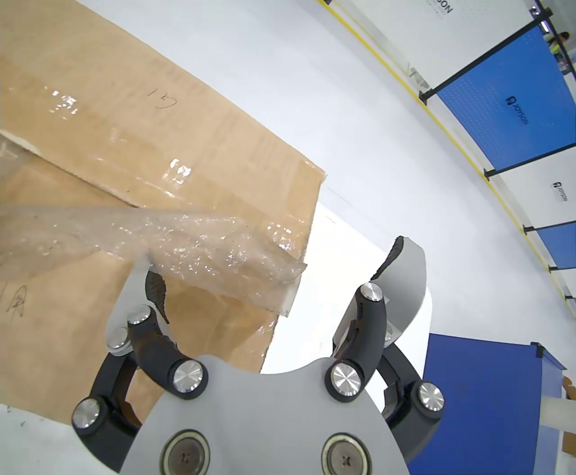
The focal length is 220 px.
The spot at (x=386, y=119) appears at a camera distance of 1767 mm.
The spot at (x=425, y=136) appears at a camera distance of 2023 mm.
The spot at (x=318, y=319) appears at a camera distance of 364 mm.
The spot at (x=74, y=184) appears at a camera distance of 120 mm.
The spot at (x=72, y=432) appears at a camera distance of 201 mm.
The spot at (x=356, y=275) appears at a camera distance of 423 mm.
